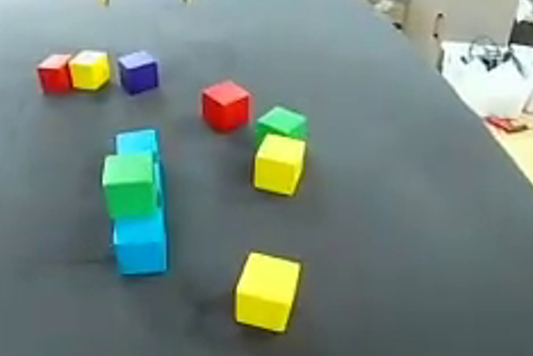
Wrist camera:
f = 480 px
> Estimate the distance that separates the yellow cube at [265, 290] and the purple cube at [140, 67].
28.8 centimetres
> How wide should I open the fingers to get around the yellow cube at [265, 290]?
3.2 centimetres
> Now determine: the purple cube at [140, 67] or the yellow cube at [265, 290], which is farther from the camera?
the purple cube
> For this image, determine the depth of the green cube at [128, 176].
28.8 centimetres
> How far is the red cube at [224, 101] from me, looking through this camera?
39.7 centimetres
